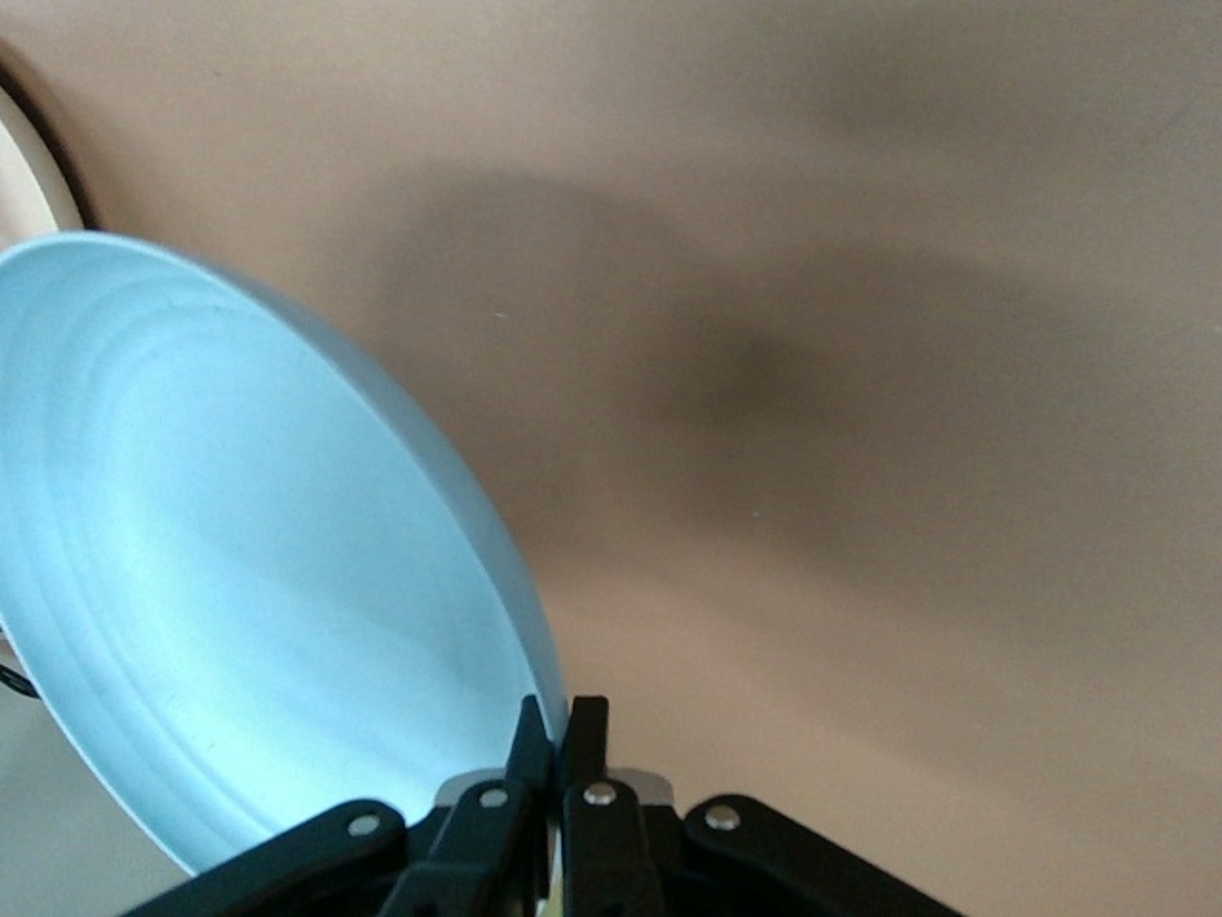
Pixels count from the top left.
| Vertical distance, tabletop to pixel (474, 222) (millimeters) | 0 |
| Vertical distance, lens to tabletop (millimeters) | 246 |
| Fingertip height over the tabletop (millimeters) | 154 |
